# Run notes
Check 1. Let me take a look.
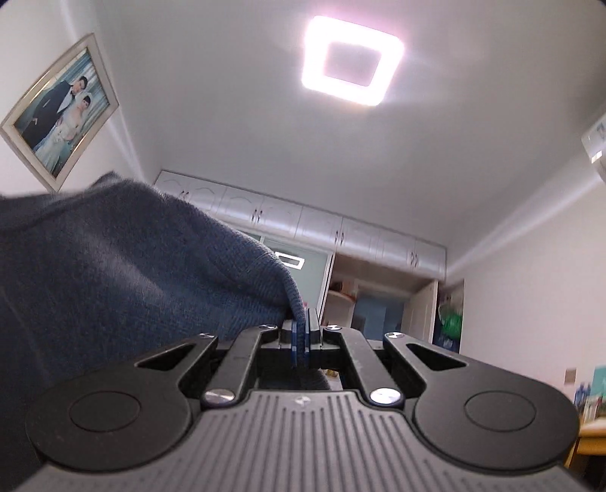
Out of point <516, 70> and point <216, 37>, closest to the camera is point <516, 70>.
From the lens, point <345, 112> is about 1.87 metres away.
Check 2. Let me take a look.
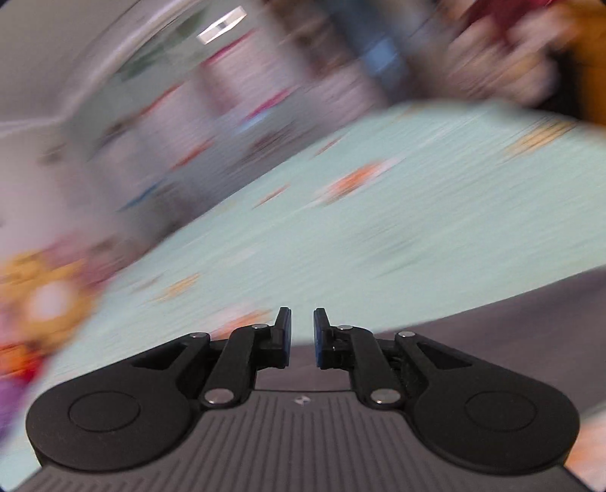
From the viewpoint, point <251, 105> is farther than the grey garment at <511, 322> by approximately 1.76 metres.
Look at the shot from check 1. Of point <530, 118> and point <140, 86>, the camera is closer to point <530, 118>.
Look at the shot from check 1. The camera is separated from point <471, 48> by 1.11 metres.
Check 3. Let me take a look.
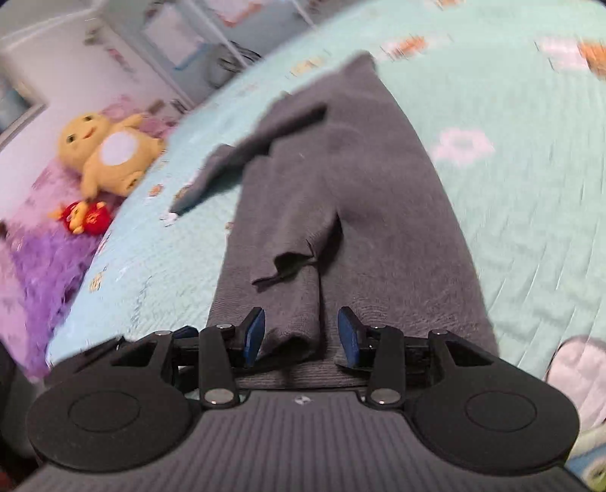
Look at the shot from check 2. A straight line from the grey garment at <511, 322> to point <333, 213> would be 0.35 metres long.
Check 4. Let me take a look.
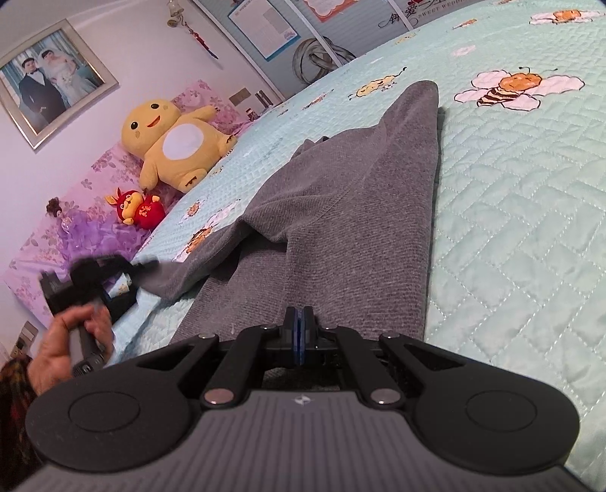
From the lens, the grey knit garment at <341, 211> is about 0.18 metres away.
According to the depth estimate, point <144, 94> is 1.47 metres from the camera.
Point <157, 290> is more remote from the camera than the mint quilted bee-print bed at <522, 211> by 0.22 metres.
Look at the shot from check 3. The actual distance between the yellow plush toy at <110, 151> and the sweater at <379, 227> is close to 1.45 metres.
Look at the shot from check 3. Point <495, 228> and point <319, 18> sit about 2.33 metres from each other.
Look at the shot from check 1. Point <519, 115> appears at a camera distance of 1.34 metres.
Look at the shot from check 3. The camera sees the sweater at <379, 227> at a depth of 0.17 metres.
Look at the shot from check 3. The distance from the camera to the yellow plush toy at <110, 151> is 1.10 metres.
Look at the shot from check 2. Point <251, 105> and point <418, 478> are 2.22 metres apart.
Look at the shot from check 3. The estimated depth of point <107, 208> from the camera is 1.17 metres.
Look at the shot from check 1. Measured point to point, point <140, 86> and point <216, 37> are 0.91 metres apart.
